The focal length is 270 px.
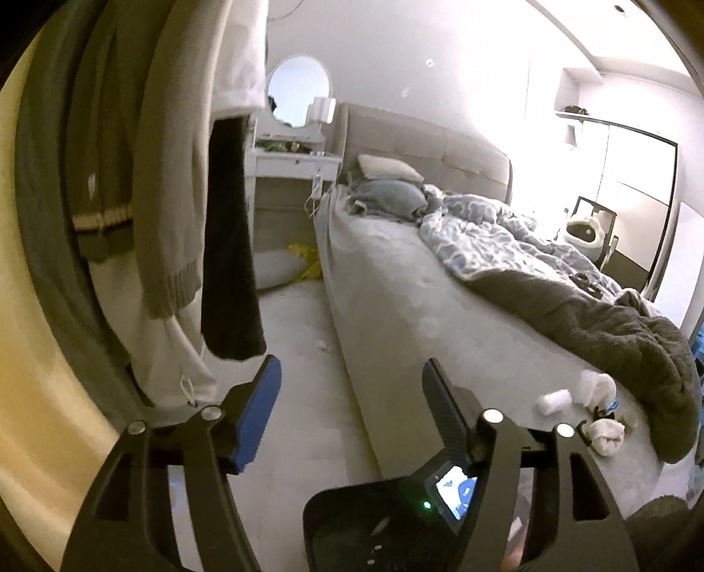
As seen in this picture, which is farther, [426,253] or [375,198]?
[375,198]

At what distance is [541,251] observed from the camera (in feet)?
3.836

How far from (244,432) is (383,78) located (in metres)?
2.081

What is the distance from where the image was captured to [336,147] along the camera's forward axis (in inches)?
60.17

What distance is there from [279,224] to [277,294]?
0.606 m

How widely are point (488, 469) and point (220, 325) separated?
530 mm

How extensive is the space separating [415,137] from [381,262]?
1299 mm

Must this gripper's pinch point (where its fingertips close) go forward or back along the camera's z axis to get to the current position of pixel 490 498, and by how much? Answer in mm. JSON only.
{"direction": "back", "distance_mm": 89}

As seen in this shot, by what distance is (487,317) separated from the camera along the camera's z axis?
0.548 m

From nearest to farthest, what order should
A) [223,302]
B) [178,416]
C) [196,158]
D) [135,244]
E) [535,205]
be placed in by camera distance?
1. [135,244]
2. [196,158]
3. [223,302]
4. [178,416]
5. [535,205]

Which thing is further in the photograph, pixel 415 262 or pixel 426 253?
pixel 426 253

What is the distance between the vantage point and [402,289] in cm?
64.9

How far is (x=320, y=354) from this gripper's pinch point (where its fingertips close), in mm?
895

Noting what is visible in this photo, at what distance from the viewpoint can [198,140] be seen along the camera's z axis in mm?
229

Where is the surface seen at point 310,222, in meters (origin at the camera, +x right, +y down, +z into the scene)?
(-0.259, -0.453, 1.720)

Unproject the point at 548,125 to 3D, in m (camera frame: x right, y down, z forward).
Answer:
(2.008, -1.686, 1.789)

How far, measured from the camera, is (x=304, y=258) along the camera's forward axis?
5.048 ft

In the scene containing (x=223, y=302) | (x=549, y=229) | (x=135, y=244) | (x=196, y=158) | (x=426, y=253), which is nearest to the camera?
(x=135, y=244)

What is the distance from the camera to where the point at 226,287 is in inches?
18.14

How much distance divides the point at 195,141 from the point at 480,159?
6.941 feet

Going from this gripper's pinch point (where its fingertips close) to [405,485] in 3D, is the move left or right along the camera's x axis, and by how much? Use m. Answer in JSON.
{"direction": "right", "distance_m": 0.046}

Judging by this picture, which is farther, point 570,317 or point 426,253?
point 426,253

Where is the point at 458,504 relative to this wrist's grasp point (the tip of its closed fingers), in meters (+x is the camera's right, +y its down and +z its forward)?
(0.085, 0.132, 0.019)

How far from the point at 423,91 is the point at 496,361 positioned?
1974 millimetres

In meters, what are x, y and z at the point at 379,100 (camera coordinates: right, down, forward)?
(0.206, -1.329, 1.532)

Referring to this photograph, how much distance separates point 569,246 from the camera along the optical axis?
1.138 metres

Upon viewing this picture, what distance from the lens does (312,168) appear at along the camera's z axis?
1.427m
